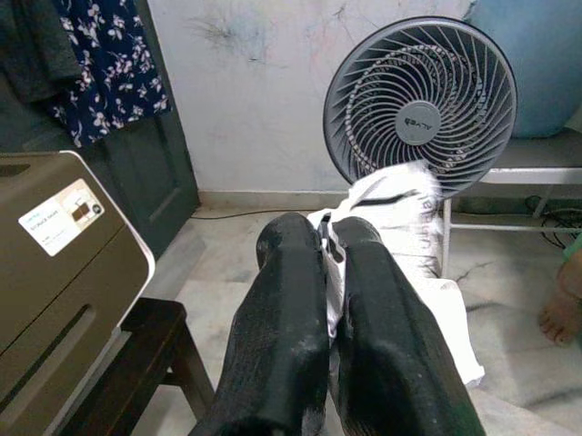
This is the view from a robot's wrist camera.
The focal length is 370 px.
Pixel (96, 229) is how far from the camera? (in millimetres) 448 mm.
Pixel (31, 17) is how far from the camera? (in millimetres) 757 mm.
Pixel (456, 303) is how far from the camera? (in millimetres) 112 mm.
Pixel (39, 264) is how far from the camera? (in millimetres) 376 mm.
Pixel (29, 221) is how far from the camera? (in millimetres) 377 mm.
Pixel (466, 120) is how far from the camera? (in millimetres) 496 mm.
